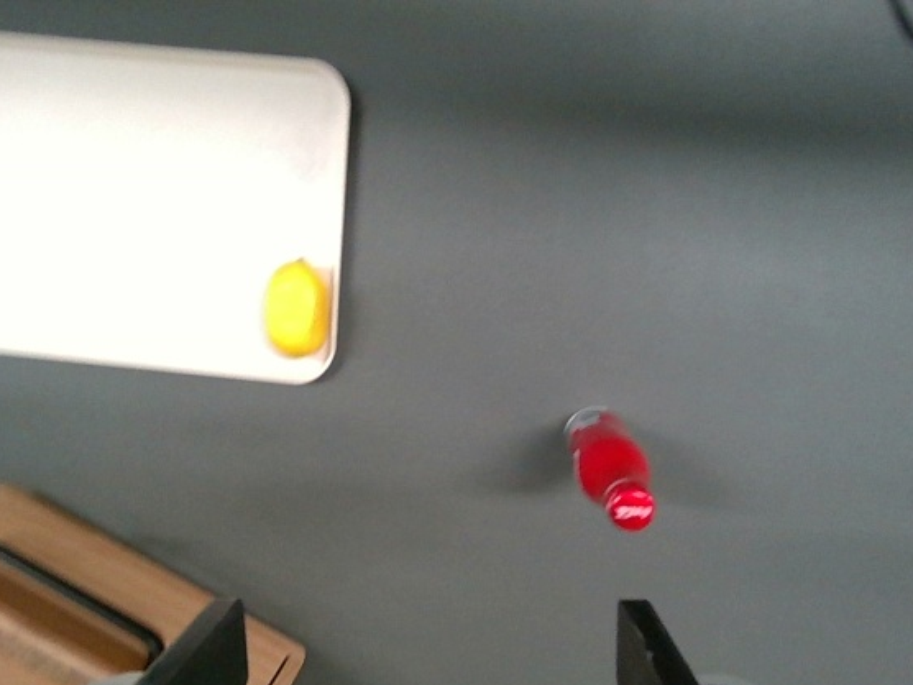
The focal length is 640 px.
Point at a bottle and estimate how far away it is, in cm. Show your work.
Location: (611, 468)
Edges: (582, 489), (640, 450)
Span in pixels = √((640 - 582)² + (489 - 450)²) = 70 px
True span ≈ 5.1 cm
Distance = focal length · true span / span in pixels = 640 · 5.1 / 70 = 46.6 cm
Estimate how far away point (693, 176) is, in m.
0.527
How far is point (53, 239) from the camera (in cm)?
56.1
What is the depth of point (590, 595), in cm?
60.3
